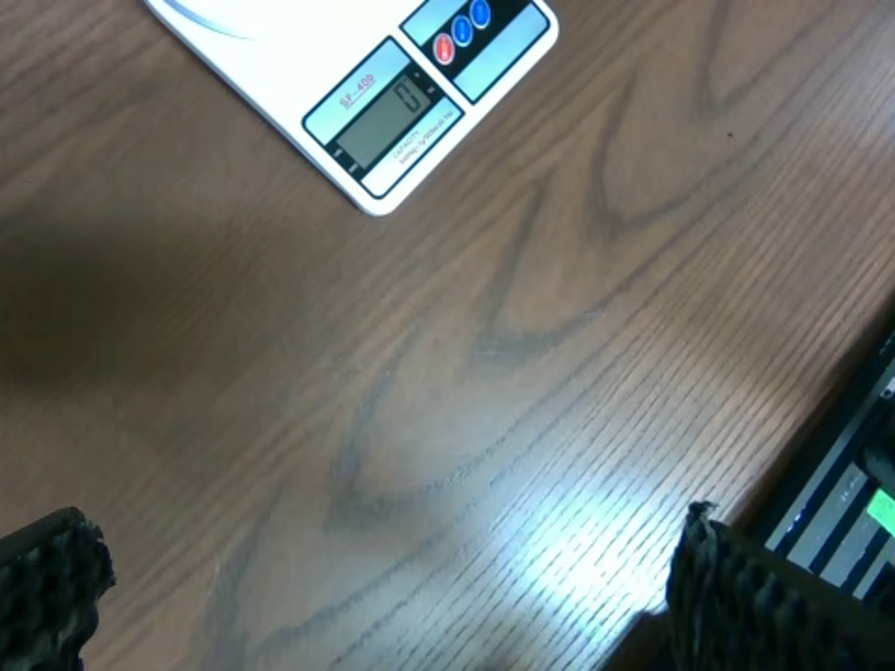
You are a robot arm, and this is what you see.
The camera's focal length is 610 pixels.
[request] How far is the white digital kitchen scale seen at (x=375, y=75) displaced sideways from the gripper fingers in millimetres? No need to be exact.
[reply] left 10 mm
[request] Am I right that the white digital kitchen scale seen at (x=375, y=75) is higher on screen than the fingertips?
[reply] yes
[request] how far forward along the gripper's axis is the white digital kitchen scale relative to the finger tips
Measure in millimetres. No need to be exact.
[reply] 261 mm
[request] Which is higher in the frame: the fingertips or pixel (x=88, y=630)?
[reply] the fingertips
